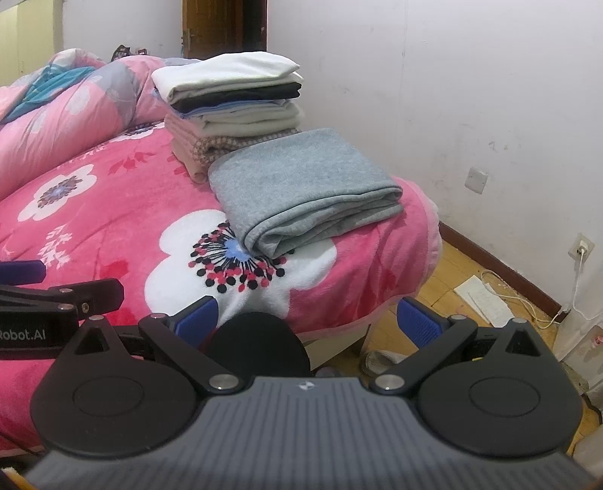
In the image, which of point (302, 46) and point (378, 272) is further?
point (302, 46)

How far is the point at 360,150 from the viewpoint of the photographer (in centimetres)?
144.6

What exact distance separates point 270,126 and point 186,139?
167mm

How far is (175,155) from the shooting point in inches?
25.52

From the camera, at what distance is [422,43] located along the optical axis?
36.01 inches

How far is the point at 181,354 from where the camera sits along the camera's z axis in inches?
2.67

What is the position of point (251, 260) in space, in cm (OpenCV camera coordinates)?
(-6.7, 3.5, 33.8)

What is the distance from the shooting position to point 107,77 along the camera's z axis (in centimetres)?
67.4

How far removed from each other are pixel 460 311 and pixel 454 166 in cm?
58.4

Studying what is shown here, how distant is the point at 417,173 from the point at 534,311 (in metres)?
0.811

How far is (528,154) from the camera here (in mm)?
750

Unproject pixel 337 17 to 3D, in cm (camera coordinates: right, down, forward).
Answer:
(16.5, -116.3, 120.1)

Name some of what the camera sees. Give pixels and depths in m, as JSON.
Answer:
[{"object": "wooden floor", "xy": [445, 302], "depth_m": 0.916}]

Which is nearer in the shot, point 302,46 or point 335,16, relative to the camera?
point 335,16

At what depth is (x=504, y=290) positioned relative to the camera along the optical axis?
92.9cm

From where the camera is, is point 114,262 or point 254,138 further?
point 254,138

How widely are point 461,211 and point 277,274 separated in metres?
1.027

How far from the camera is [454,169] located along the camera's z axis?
104.1 centimetres
